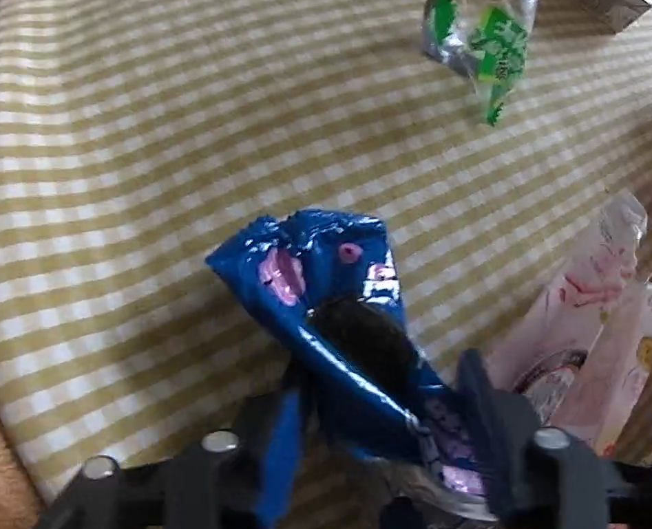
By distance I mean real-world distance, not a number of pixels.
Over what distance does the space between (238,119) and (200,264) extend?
0.175 feet

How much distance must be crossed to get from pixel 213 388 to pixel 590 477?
105mm

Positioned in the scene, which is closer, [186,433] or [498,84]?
[186,433]

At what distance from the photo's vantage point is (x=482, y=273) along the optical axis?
0.491 feet

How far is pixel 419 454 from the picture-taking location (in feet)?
0.304

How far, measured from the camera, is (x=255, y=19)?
6.03 inches

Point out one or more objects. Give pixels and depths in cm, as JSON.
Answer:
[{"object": "checked tablecloth", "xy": [129, 111], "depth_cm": 13.6}, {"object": "blue wrapper", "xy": [336, 318], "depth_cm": 10.3}]

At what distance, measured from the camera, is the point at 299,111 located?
0.486ft

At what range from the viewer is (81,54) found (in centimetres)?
13.5

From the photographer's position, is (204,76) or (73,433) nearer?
(73,433)

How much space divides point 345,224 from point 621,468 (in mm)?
88

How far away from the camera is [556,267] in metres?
0.156

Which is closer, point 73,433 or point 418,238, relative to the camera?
point 73,433

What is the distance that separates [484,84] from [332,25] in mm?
69

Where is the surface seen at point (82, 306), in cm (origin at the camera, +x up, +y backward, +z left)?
(-1.3, -11.1, 7.3)

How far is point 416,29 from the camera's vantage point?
0.167m

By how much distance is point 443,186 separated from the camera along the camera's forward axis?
15.4cm

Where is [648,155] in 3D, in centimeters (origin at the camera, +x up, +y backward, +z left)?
(6.3, -18.5, -18.2)
